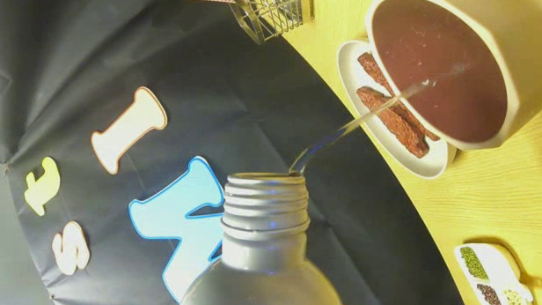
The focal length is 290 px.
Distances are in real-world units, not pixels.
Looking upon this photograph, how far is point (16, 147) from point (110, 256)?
66.8 centimetres

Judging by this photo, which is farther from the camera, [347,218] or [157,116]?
[157,116]

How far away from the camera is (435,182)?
0.376 metres

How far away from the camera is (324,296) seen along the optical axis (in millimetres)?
85

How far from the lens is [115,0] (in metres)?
0.570

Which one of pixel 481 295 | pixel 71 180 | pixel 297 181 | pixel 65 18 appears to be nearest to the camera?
pixel 297 181

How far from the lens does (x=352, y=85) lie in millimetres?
419

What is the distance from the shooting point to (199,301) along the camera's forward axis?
0.081 metres

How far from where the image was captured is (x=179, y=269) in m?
0.602

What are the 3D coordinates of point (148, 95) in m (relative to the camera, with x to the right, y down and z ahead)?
(-0.333, -0.188, 0.734)

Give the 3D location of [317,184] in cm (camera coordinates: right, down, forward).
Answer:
(9.4, 7.3, 57.7)

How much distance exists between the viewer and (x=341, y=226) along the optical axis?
1.790 feet

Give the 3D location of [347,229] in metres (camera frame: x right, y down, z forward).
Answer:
(0.153, 0.172, 0.541)

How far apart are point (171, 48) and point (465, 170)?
0.786m

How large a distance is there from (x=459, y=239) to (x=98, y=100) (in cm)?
100.3

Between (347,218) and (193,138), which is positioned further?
(193,138)

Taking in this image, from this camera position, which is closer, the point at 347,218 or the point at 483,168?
the point at 483,168

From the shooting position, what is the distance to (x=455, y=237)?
1.278ft

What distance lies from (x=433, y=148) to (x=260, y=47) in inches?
20.48

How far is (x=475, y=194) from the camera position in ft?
0.948

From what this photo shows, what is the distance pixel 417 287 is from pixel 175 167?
0.631 meters

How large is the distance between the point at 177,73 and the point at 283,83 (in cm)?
29.6

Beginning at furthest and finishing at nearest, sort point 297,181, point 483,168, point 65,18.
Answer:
point 65,18 → point 483,168 → point 297,181
